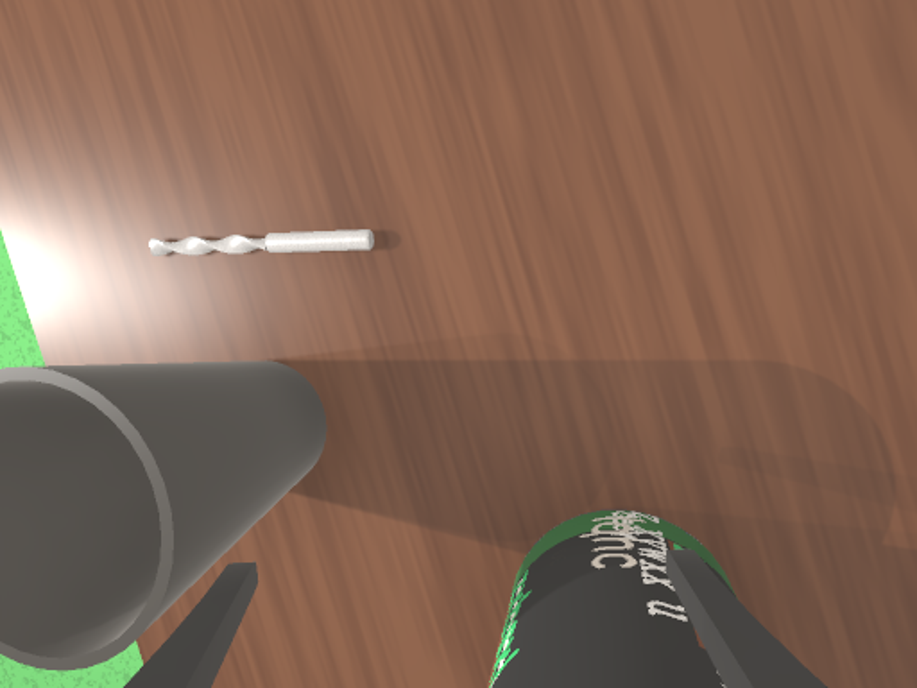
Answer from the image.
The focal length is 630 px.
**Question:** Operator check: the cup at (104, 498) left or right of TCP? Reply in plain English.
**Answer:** To reach the cup at (104, 498), the hand has to go left.

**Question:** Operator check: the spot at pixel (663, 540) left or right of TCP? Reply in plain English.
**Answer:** To reach the spot at pixel (663, 540), the hand has to go right.

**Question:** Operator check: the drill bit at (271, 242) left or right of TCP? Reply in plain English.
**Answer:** To reach the drill bit at (271, 242), the hand has to go left.

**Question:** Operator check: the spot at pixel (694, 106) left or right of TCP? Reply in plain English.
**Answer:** To reach the spot at pixel (694, 106), the hand has to go right.

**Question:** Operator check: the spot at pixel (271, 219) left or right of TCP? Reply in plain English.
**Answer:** To reach the spot at pixel (271, 219), the hand has to go left.

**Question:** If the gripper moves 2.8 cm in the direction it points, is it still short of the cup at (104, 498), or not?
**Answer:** yes

